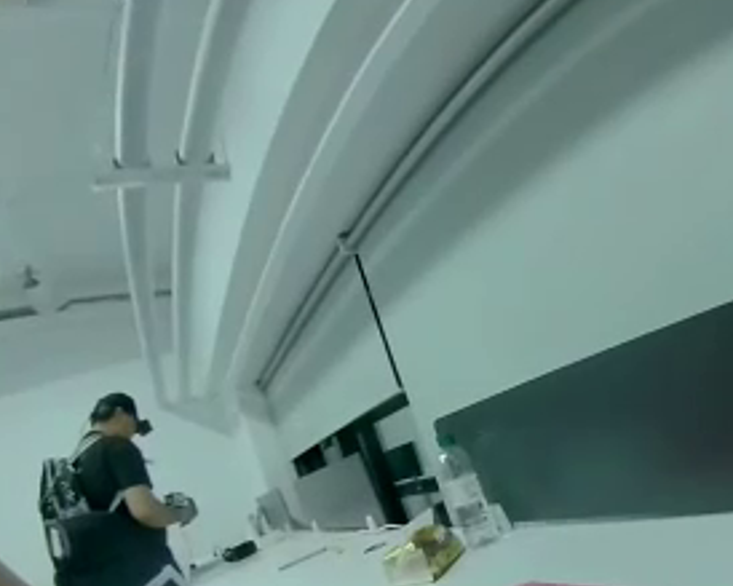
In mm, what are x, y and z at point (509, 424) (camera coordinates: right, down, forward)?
(230, 207, 609)

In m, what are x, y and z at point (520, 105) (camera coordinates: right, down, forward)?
(0.323, -0.448, 0.915)

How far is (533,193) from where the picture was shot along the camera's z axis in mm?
887

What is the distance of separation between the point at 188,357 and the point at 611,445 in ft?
8.850

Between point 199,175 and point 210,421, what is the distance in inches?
93.06

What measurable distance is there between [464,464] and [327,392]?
1.361 metres

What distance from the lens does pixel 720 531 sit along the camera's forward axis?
27.9 centimetres

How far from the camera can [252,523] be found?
2.464 m

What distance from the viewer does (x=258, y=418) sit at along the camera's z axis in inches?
111.30

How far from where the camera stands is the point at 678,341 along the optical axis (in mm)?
379

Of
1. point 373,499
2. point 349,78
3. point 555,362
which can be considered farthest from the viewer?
point 349,78

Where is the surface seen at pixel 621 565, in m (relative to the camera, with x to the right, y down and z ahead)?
(0.278, 0.292, 0.318)

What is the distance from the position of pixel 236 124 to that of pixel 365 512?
52.53 inches

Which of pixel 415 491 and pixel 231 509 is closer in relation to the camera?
pixel 415 491

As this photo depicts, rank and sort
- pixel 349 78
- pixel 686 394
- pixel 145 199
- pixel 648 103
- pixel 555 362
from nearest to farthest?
pixel 686 394 < pixel 648 103 < pixel 555 362 < pixel 349 78 < pixel 145 199

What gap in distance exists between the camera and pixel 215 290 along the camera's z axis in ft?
7.393

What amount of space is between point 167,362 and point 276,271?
66.01 inches

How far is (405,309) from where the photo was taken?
1339 mm

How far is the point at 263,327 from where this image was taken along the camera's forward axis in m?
2.216

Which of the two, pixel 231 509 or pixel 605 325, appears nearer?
pixel 605 325

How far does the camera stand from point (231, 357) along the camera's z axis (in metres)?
2.739

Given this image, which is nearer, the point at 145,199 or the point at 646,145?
the point at 646,145

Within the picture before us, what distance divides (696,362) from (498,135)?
763 millimetres
